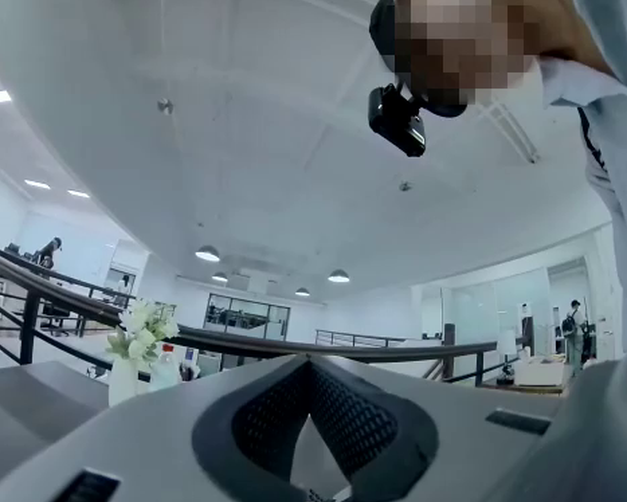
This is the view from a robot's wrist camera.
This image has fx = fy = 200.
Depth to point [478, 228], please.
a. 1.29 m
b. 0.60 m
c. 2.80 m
c. 2.80 m

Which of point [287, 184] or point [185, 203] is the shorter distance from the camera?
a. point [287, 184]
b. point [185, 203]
a. point [287, 184]

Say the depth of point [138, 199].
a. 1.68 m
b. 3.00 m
b. 3.00 m

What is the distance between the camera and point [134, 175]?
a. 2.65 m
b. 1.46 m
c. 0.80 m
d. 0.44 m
a. 2.65 m

